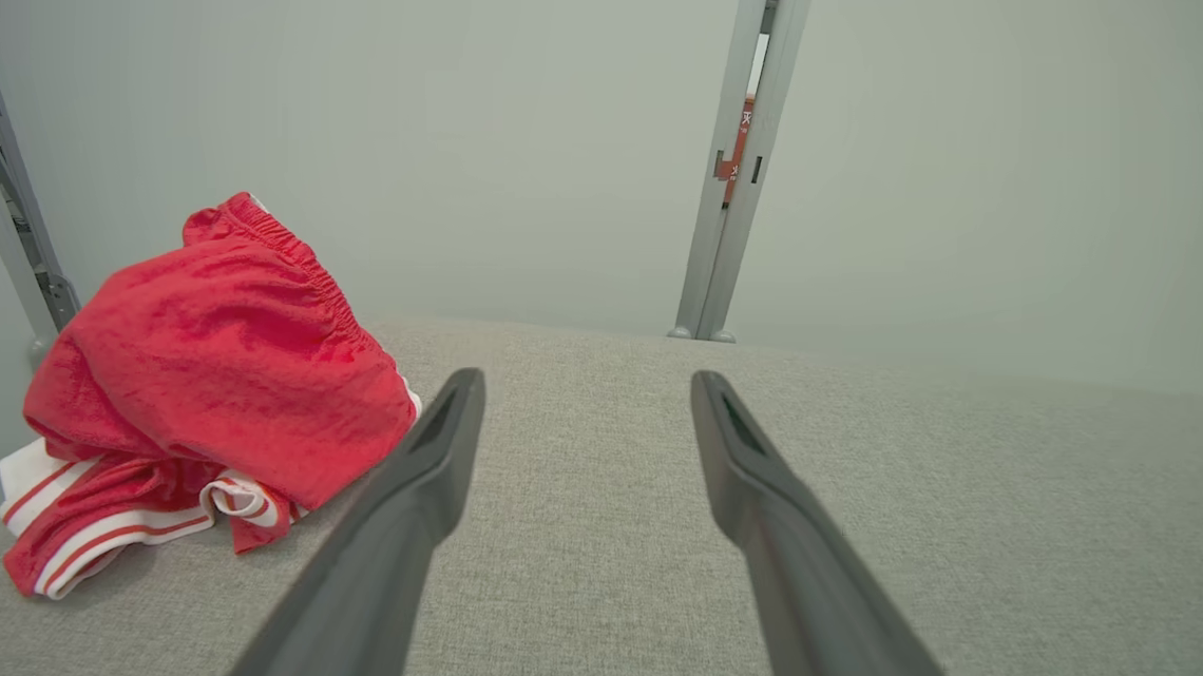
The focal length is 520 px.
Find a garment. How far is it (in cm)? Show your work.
Location: (222, 400)
Endpoints: (81, 309), (260, 545)
Size in pixels = sqrt((260 - 81)**2 + (545 - 309)**2) = 296 px
Actual size ~ 13.0 cm
Distance = focal length * actual size / size in pixels = 520 * 13.0 / 296 = 22.8 cm
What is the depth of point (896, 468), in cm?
32.8
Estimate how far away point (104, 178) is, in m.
0.703
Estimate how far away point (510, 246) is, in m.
0.743
